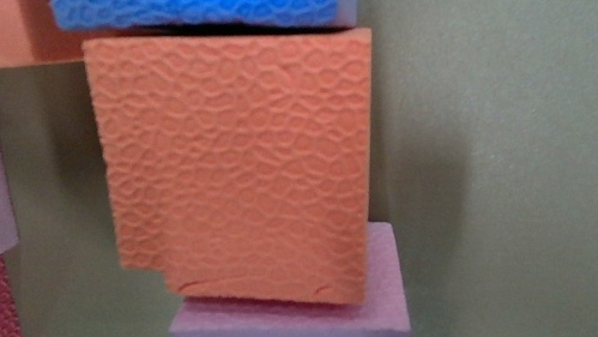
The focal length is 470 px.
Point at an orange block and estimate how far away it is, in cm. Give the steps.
Pixel: (234, 137)
Edge pixels: (108, 166), (367, 166)
Apparent size = 367 - 108 = 259 px
Physical size ≈ 5.7 cm
Depth = focal length × physical size / apparent size = 470 × 5.7 / 259 = 10.3 cm
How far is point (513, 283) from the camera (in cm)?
16.7
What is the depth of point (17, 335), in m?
0.195
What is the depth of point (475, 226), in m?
0.161
